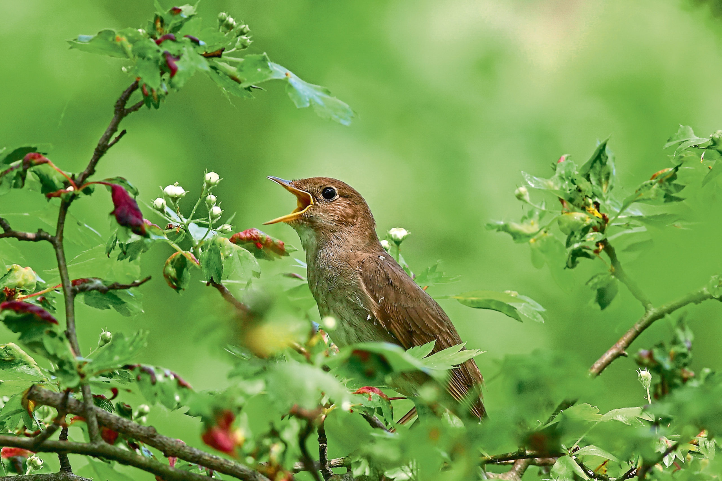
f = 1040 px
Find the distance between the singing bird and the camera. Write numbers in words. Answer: fifty centimetres
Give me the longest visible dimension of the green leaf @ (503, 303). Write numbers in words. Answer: four centimetres
